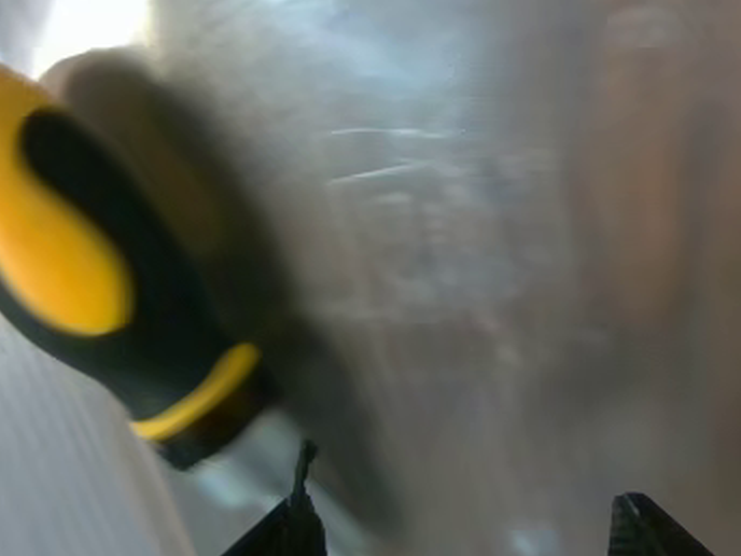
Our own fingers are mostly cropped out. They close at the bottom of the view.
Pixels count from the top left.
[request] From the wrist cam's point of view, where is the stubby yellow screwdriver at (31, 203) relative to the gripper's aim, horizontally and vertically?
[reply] The end effector points straight at the stubby yellow screwdriver after shifting 0.064 m to the left and 0.041 m up.
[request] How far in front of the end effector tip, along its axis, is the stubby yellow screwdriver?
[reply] The stubby yellow screwdriver lies ahead of the gripper tips, along the gripper axis, by 0.026 m.
